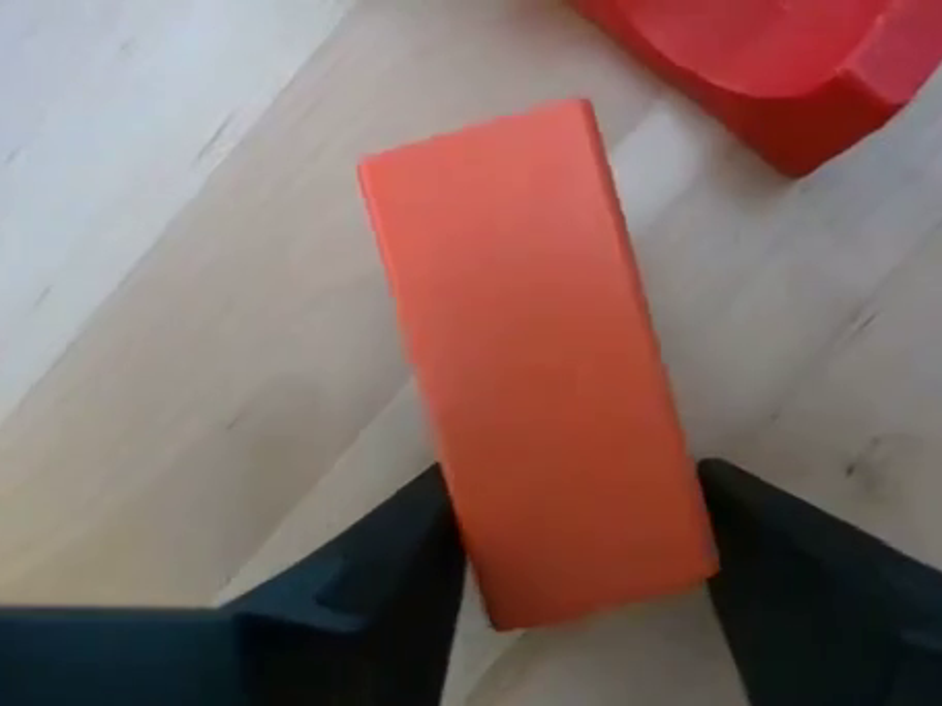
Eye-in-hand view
<question>the red block, width
[a] 2.5 inches [b] 1.1 inches [c] 1.6 inches</question>
<answer>b</answer>
<question>length the red block please
[a] 7.3 inches [b] 2.3 inches [c] 13.2 inches [d] 4.1 inches</question>
<answer>b</answer>
<question>Report the depth value at the red block.
[a] 3.0 inches [b] 6.4 inches</question>
<answer>a</answer>
